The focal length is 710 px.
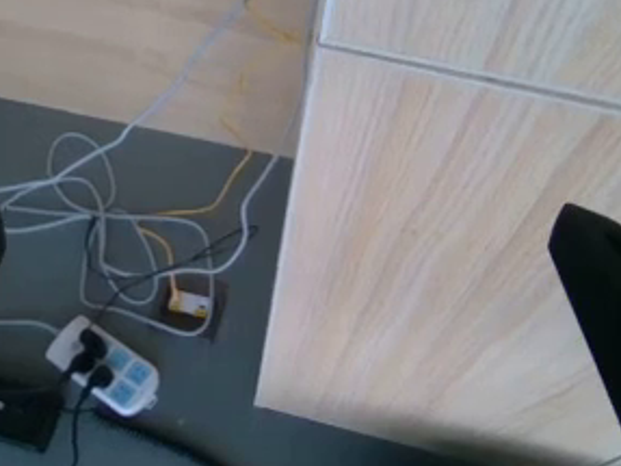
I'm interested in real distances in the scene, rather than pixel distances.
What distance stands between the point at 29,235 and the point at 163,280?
0.228m

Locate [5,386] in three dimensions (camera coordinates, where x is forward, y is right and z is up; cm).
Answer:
(99.2, -43.3, -21.8)

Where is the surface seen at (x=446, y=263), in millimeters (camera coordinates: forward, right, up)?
(581, 105, -24)

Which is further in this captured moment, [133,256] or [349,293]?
[133,256]

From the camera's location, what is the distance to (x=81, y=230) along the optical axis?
3.685ft

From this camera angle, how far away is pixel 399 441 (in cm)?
99.7

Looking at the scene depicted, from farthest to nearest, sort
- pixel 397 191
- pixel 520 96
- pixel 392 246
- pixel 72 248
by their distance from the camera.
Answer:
pixel 72 248 > pixel 392 246 > pixel 397 191 > pixel 520 96

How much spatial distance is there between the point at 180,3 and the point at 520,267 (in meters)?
0.624

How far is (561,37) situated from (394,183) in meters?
0.155

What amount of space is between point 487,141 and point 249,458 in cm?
68.7

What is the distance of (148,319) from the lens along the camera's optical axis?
1.072 metres

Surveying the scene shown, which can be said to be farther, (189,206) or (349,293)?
(189,206)

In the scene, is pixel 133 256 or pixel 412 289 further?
pixel 133 256

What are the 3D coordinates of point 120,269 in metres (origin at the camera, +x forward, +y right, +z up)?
(1.099, -0.293, -0.057)

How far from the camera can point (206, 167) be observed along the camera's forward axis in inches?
47.33

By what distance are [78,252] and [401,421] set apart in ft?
1.793

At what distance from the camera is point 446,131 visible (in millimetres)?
452

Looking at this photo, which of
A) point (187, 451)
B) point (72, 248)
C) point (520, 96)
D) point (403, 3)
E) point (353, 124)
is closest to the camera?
point (403, 3)

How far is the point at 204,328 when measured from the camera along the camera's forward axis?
1.079m

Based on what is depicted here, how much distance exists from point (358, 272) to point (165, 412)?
20.38 inches

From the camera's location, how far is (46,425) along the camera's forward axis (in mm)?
965

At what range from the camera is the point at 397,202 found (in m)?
0.523

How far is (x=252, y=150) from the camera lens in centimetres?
122.2
